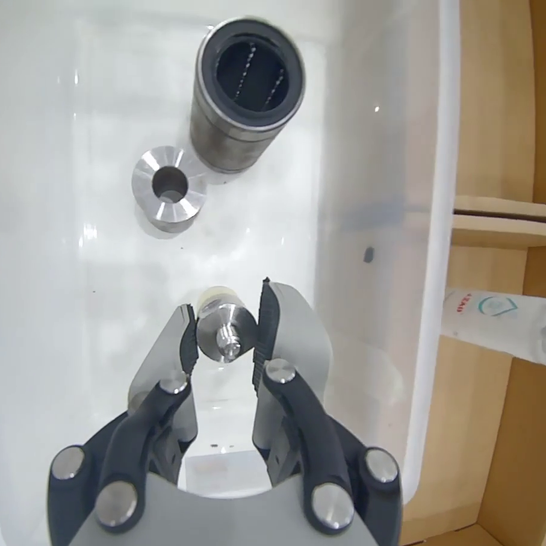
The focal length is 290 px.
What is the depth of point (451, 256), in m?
0.234
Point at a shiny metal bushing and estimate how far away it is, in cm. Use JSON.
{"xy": [248, 78], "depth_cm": 15.0}
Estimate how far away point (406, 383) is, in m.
0.143
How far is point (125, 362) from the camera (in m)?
0.204
